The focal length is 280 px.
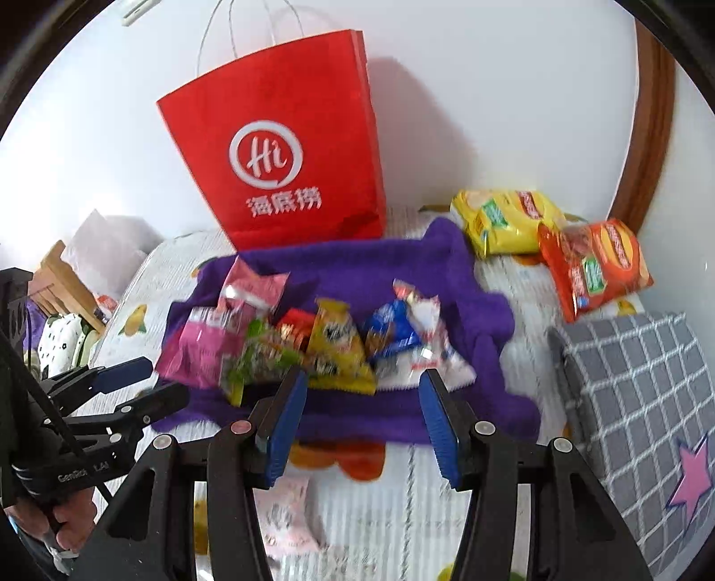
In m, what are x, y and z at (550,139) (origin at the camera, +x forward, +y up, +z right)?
(0.294, 0.256, 0.290)

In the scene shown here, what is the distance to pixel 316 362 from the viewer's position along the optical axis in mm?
232

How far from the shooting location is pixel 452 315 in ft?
0.895

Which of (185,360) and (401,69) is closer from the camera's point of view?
(185,360)

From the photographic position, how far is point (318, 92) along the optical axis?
19.7 centimetres

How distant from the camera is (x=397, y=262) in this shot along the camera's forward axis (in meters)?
0.316

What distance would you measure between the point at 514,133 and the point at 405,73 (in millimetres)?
180

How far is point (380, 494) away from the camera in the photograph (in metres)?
0.182

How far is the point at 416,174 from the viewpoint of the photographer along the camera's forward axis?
0.383 meters

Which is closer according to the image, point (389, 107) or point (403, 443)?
point (403, 443)

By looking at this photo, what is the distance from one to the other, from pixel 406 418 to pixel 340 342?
81 millimetres

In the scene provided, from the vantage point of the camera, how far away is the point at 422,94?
0.933 feet

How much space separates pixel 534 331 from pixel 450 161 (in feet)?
0.889

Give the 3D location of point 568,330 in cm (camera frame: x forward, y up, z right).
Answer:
(21.7, -2.5, 20.4)

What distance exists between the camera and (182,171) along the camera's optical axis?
376 mm

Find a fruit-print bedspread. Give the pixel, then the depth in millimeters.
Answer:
(402, 501), 177 millimeters

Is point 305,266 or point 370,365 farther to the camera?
point 305,266

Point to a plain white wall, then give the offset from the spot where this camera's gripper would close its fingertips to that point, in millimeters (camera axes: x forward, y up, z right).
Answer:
(492,89), offset (129, 330, 176)

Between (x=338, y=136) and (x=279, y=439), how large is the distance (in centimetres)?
26.3
